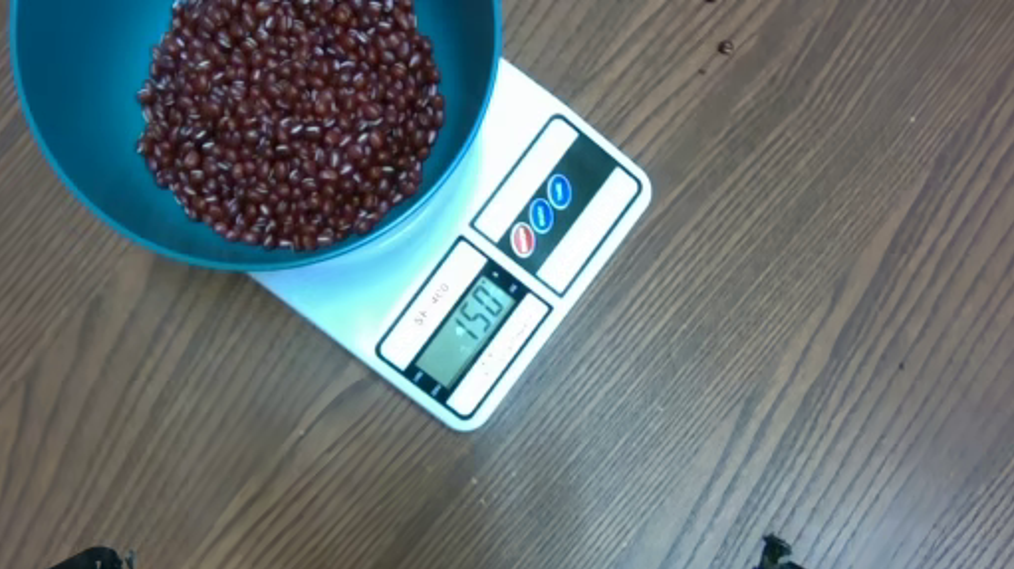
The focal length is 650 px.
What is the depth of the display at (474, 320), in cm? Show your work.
Real size ≈ 5.3 cm
Edges: (432, 378), (499, 287)
Size in pixels = √((499 − 432)² + (378 − 287)²) = 113 px
Distance = focal length × real size / size in pixels = 650 × 5.3 / 113 = 30.5 cm
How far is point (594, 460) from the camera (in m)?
0.316
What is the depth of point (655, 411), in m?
0.317
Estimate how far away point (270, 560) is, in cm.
31.3
